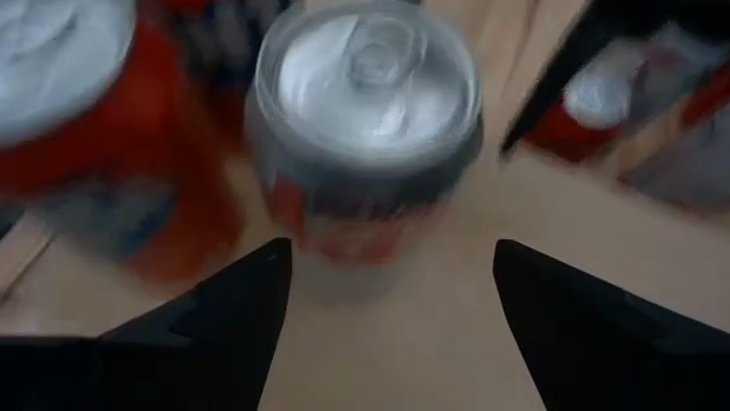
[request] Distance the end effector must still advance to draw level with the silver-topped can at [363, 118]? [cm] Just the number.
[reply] 1.1
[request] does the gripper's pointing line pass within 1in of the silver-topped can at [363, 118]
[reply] nope
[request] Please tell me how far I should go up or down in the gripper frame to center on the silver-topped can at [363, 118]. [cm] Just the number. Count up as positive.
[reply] 3.6
